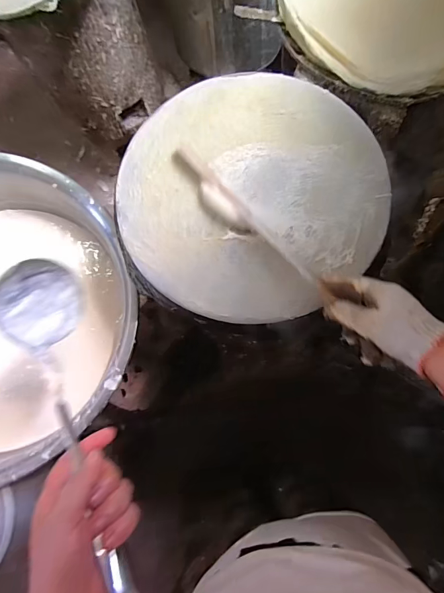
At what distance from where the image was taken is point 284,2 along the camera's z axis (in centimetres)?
65.5

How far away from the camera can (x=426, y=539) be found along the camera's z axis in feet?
3.778

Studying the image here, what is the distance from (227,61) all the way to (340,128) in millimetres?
836

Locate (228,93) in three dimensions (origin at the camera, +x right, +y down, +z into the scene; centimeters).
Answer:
(1.2, -29.8, 55.7)

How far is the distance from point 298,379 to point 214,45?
39.71 inches

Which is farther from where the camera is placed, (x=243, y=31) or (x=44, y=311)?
(x=243, y=31)

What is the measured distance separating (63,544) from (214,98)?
56.2cm

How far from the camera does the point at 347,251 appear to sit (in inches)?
18.93

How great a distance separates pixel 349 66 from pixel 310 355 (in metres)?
0.614

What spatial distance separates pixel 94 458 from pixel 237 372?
1.997ft

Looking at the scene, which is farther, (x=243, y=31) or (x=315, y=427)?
(x=243, y=31)

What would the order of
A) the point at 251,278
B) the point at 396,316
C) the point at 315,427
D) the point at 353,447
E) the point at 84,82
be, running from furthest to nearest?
the point at 353,447
the point at 84,82
the point at 315,427
the point at 251,278
the point at 396,316

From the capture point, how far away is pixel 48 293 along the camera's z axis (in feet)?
1.462

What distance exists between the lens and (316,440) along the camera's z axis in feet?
2.902

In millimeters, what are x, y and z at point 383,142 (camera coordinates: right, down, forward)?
(342, -323, 767)

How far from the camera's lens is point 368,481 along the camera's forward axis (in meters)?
1.314

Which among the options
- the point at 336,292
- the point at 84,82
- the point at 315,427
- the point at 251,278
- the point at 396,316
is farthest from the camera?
the point at 84,82

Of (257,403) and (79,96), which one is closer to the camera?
(257,403)

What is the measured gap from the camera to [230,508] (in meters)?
0.714

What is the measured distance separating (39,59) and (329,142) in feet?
2.880

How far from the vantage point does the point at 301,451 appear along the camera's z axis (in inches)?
34.52

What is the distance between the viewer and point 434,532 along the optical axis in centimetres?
114.4

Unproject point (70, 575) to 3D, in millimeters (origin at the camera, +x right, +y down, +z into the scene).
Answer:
(-111, 207, 274)
